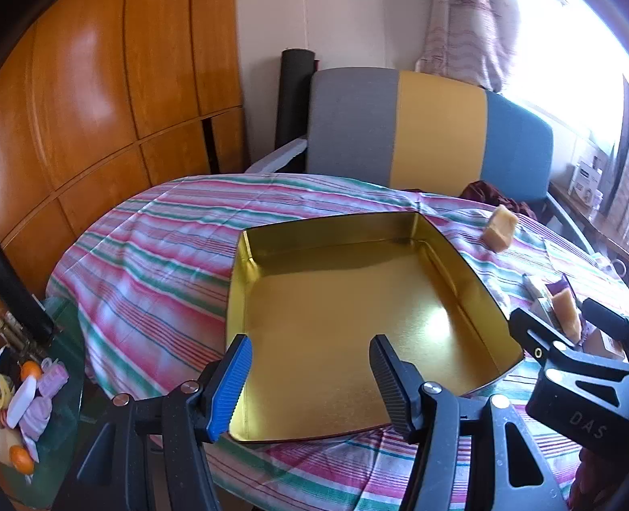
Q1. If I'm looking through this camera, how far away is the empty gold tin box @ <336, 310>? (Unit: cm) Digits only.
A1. 28.7

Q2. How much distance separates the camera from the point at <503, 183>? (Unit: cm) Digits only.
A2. 78.1

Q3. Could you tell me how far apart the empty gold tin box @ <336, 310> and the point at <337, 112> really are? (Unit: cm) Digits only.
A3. 93.5

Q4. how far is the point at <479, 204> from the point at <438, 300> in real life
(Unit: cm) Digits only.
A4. 39.4

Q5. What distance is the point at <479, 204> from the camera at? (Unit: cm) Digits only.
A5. 51.5

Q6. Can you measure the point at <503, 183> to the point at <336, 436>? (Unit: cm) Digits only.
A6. 110.1

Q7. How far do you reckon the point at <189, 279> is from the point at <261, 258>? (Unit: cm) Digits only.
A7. 11.8

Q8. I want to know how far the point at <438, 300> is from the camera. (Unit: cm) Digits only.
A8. 28.8

